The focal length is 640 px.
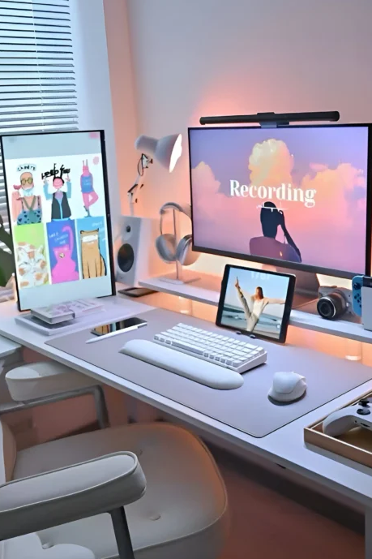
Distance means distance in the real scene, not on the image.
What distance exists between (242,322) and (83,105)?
129 cm

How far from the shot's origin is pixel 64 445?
1.70m

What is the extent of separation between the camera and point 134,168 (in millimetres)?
2556

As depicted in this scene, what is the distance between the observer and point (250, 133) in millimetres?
1819

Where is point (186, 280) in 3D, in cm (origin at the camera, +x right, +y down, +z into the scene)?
(0, 0, 214)

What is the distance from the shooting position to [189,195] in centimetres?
235

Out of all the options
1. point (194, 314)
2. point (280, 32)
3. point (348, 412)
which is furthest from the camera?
point (194, 314)

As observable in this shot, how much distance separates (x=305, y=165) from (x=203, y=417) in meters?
0.75

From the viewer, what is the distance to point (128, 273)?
2.24 meters

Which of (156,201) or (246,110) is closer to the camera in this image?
(246,110)

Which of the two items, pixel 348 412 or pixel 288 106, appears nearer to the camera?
pixel 348 412

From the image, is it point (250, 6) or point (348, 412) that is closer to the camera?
point (348, 412)

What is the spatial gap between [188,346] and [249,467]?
834 millimetres

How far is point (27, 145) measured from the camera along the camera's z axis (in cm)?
203

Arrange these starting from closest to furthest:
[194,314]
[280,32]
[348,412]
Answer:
1. [348,412]
2. [280,32]
3. [194,314]

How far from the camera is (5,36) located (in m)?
2.36

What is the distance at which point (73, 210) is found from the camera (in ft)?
6.91

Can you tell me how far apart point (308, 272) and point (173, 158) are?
2.03ft

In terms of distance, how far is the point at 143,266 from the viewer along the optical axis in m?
2.21

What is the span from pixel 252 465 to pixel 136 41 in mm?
1631

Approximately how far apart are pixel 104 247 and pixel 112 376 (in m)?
0.70

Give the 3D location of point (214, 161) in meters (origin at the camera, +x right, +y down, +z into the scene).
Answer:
(0.09, -0.36, 1.95)

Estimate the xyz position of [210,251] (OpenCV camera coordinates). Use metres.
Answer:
(0.08, -0.09, 2.05)
